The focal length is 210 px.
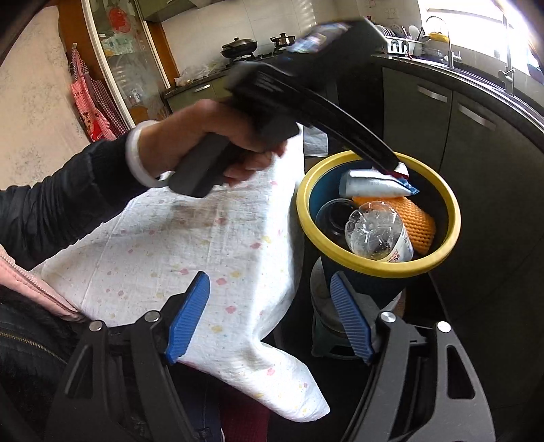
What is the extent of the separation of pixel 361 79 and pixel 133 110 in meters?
1.336

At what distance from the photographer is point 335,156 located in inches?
12.50

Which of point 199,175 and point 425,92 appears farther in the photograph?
point 425,92

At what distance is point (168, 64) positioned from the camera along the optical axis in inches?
53.55

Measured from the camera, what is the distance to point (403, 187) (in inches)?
9.00

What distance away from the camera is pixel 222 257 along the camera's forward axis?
0.179 m

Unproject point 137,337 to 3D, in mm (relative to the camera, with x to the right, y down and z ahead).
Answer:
(-49, 42, 57)

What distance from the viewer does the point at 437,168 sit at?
0.501 m

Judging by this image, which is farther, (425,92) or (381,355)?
(425,92)

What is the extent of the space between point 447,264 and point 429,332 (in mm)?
761

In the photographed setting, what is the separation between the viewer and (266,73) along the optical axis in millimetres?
98

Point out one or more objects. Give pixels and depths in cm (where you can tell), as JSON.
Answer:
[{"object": "white flowered cloth", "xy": [204, 245], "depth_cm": 19.4}, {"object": "crushed plastic bottle", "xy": [377, 235], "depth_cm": 18.7}, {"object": "orange foam net", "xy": [418, 218]}, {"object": "dark stand", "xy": [326, 326], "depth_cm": 44.2}]

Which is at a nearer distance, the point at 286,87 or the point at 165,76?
the point at 286,87

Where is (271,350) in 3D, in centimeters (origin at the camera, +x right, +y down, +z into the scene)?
(0.1, 10.7, 15.4)

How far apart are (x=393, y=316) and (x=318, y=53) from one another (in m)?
0.150

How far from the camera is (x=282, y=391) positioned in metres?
0.142

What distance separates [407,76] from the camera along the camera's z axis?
45.6cm

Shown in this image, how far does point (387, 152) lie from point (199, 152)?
14.3 cm
